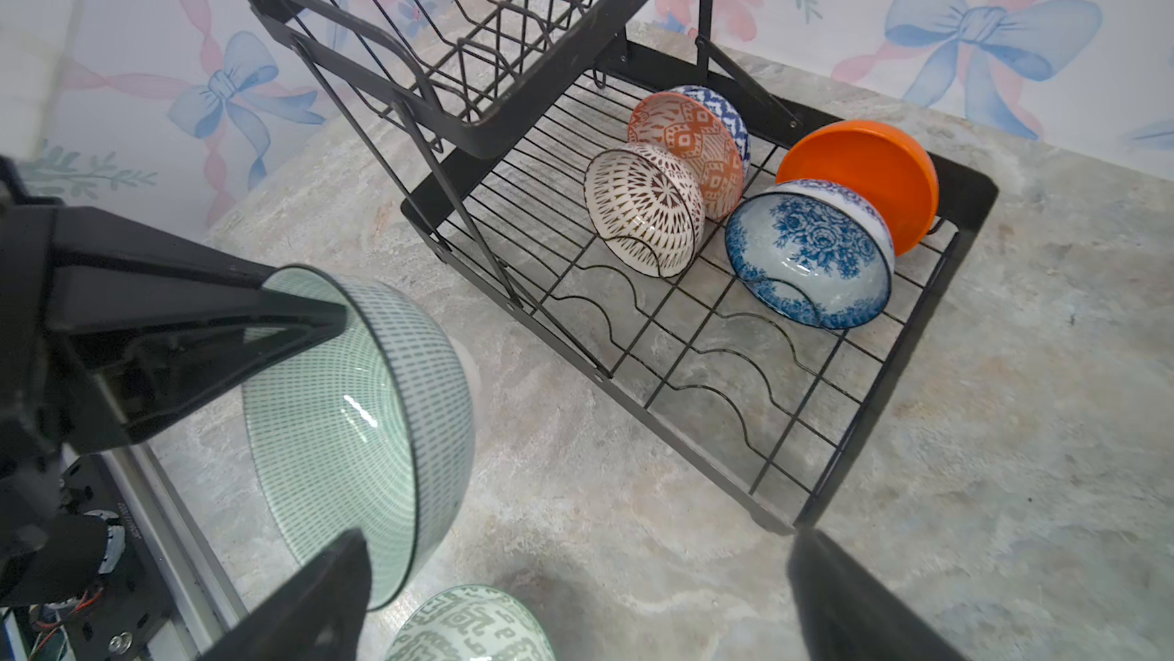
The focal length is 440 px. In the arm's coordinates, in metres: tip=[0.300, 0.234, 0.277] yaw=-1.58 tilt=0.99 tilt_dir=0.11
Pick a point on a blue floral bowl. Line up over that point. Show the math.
Blue floral bowl: pixel (812, 254)
Where the gripper would land: (638, 563)
Gap right in the image ≈ 0.156 m
Gap up in the image ≈ 0.205 m
Image right, in the arm's axes = (cos(yaw), sin(yaw)) = (cos(-1.58), sin(-1.58)) = (-0.009, -1.000)
Image up, in the arm's axes = (-sin(yaw), cos(yaw)) = (1.000, -0.009)
Move = gap right × image right + gap up × image up = 0.156 × (-0.009, -1.000) + 0.205 × (1.000, -0.009) = (0.204, -0.158) m
Target = tip + move = (0.300, 0.234) + (0.204, -0.158) = (0.504, 0.076) m
Distance to move = √(0.204² + (-0.158)²) = 0.258 m
Lined up before moving (within 0.02 m)? 0.258 ≥ 0.02, so no
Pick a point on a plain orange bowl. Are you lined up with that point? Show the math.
Plain orange bowl: pixel (867, 171)
Where the gripper would land: (638, 563)
Gap right in the image ≈ 0.192 m
Gap up in the image ≈ 0.241 m
Image right, in the arm's axes = (cos(yaw), sin(yaw)) = (cos(-1.58), sin(-1.58)) = (-0.009, -1.000)
Image up, in the arm's axes = (-sin(yaw), cos(yaw)) = (1.000, -0.009)
Move = gap right × image right + gap up × image up = 0.192 × (-0.009, -1.000) + 0.241 × (1.000, -0.009) = (0.239, -0.194) m
Target = tip + move = (0.300, 0.234) + (0.239, -0.194) = (0.539, 0.040) m
Distance to move = √(0.239² + (-0.194)²) = 0.308 m
Lined up (within 0.02 m)? 0.308 ≥ 0.02, so no
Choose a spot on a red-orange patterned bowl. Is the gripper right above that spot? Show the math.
Red-orange patterned bowl: pixel (695, 149)
Where the gripper would land: (638, 563)
Gap right in the image ≈ 0.077 m
Gap up in the image ≈ 0.323 m
Image right, in the arm's axes = (cos(yaw), sin(yaw)) = (cos(-1.58), sin(-1.58)) = (-0.009, -1.000)
Image up, in the arm's axes = (-sin(yaw), cos(yaw)) = (1.000, -0.009)
Move = gap right × image right + gap up × image up = 0.077 × (-0.009, -1.000) + 0.323 × (1.000, -0.009) = (0.322, -0.080) m
Target = tip + move = (0.300, 0.234) + (0.322, -0.080) = (0.622, 0.154) m
Distance to move = √(0.322² + (-0.080)²) = 0.332 m
Lined up (within 0.02 m)? 0.332 ≥ 0.02, so no
